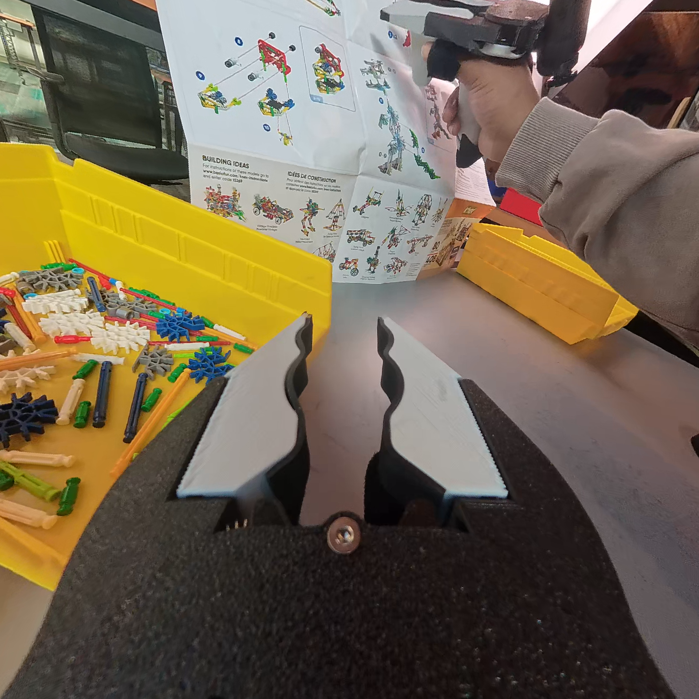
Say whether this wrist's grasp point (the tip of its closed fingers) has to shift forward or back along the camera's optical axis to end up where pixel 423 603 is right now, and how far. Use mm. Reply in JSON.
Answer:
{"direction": "back", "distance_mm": 108}

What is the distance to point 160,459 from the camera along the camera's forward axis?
6.9 centimetres

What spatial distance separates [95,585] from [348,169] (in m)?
0.38

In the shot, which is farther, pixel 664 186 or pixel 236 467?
pixel 664 186

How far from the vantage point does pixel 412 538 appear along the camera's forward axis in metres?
0.05

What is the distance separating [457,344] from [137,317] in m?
0.36

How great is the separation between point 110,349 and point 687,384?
0.81 m

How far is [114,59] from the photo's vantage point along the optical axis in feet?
4.69

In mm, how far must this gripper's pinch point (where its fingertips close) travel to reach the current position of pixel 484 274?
531

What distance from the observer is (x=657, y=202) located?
246 mm

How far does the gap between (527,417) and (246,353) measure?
0.29 metres

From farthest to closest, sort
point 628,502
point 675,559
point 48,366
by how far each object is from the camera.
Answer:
1. point 628,502
2. point 675,559
3. point 48,366

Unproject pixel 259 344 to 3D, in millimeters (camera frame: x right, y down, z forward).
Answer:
(-87, -5, 282)

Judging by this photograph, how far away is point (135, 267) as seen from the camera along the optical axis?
0.922 feet

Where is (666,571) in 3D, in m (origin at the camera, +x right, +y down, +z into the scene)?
(0.231, 0.162, 0.214)

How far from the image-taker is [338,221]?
370 mm

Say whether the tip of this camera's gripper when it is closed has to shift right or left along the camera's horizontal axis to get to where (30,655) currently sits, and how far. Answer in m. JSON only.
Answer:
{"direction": "left", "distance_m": 0.047}

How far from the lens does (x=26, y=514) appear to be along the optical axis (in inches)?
5.39

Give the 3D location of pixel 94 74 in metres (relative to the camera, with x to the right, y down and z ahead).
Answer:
(-1.225, -1.325, 1.411)

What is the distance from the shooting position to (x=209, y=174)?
0.832ft

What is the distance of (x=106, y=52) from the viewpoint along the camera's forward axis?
1401 millimetres

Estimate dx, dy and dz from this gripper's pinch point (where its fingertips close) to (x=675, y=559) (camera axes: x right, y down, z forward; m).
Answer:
(0.250, 0.175, 0.073)

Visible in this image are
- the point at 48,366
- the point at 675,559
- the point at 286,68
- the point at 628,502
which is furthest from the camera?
the point at 286,68

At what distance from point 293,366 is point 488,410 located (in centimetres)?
6.2

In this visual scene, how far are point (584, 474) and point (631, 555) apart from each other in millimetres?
64

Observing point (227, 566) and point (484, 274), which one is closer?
point (227, 566)
